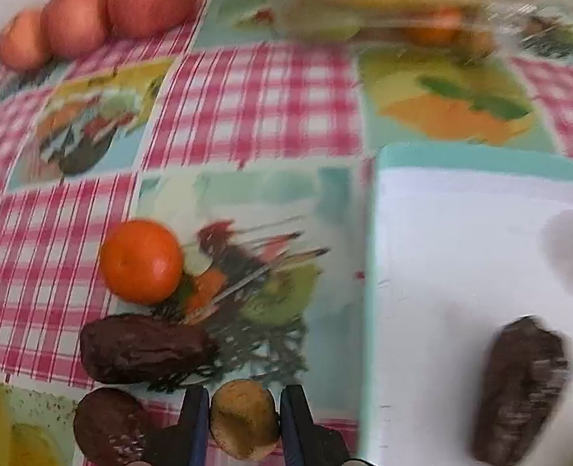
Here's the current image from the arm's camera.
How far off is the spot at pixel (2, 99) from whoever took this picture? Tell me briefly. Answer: The spot at pixel (2, 99) is at a depth of 31.8 centimetres.
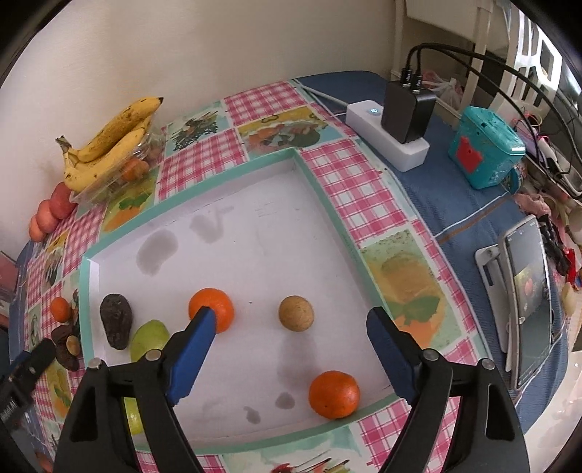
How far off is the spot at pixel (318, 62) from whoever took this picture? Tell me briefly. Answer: The spot at pixel (318, 62) is at a depth of 33.7 centimetres.
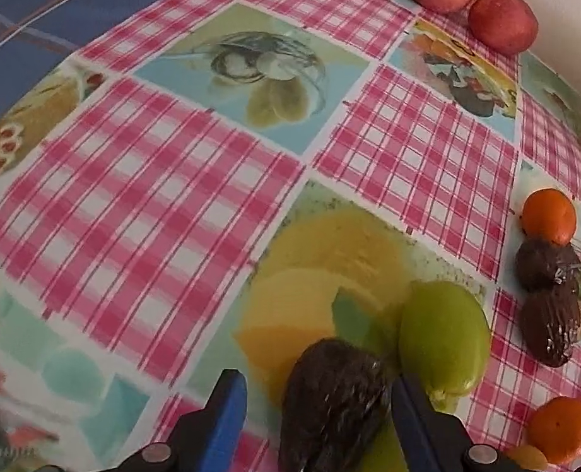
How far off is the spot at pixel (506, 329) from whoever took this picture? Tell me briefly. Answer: The spot at pixel (506, 329) is at a depth of 18.6 centimetres.
